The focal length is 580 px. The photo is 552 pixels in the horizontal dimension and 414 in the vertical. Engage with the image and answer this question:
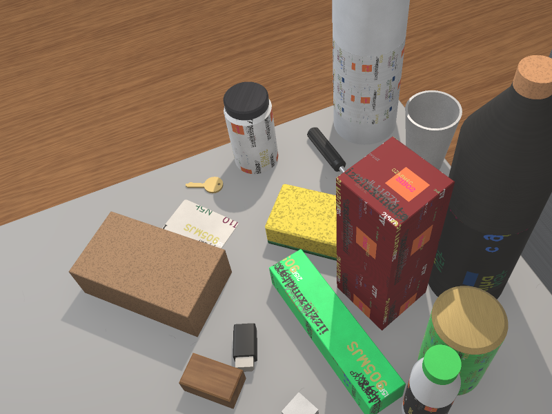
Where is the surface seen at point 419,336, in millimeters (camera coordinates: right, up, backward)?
(157, -142, -635)

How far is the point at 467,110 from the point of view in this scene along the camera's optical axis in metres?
1.786

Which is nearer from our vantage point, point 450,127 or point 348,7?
point 348,7

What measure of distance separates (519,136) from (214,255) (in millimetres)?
350

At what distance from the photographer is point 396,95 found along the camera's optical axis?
751 mm

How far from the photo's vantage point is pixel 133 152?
5.943 feet

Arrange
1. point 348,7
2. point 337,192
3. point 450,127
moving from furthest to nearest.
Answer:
1. point 450,127
2. point 348,7
3. point 337,192

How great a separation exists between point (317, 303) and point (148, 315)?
19.8 centimetres

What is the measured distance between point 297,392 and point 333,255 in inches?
6.52

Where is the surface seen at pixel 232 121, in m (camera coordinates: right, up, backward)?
(-0.054, 0.105, -0.709)

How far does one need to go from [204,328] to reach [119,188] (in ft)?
0.816

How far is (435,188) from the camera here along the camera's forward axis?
49.3 centimetres

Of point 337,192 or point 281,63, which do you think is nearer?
point 337,192

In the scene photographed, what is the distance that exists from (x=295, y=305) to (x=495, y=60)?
1.569 m

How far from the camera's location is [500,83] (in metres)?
1.841

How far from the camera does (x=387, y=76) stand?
707 mm

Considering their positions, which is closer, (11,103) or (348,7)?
(348,7)

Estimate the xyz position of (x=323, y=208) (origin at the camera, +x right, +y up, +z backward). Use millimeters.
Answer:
(58, -2, -700)

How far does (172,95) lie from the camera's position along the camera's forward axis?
76.56 inches

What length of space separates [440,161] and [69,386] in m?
0.518

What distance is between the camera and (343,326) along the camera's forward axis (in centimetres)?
60.8

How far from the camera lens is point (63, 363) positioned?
654 millimetres

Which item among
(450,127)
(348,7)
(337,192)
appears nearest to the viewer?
(337,192)
